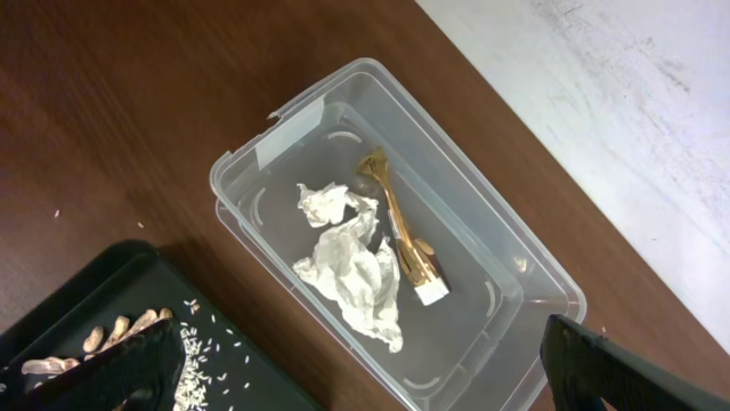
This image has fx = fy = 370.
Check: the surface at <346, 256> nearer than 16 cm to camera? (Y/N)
N

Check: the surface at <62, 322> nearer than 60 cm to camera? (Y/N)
Y

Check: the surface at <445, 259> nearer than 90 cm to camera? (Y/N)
Y

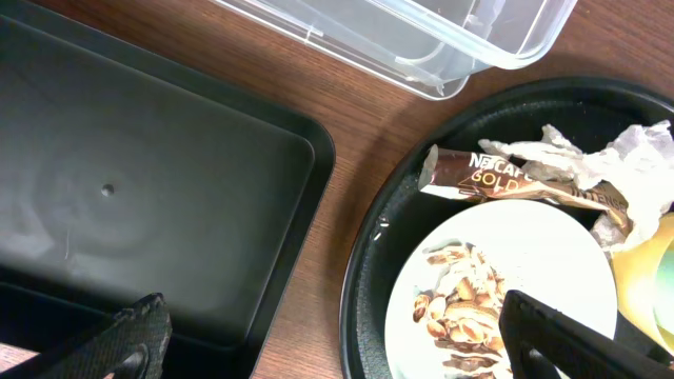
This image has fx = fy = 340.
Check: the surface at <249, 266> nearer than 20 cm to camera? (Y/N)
N

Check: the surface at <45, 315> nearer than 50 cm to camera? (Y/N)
Y

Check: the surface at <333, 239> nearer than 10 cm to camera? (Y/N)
N

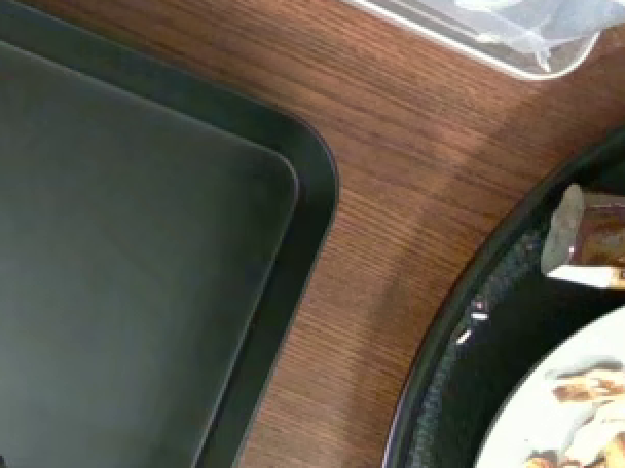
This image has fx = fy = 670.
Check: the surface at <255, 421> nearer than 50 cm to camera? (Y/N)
Y

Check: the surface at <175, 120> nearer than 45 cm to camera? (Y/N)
Y

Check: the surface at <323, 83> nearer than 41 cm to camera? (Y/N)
Y

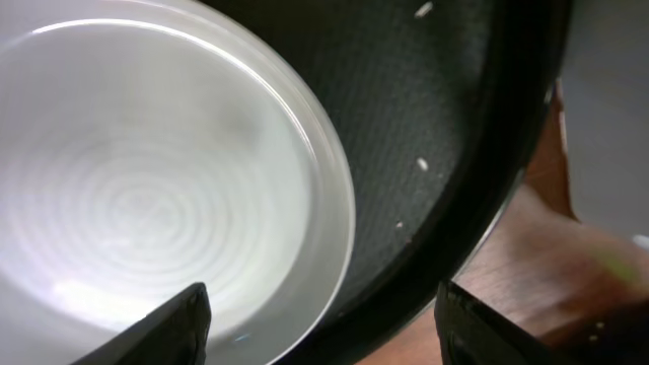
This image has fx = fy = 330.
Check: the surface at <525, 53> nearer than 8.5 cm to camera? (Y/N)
N

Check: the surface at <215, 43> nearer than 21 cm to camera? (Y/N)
Y

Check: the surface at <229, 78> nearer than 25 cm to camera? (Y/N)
Y

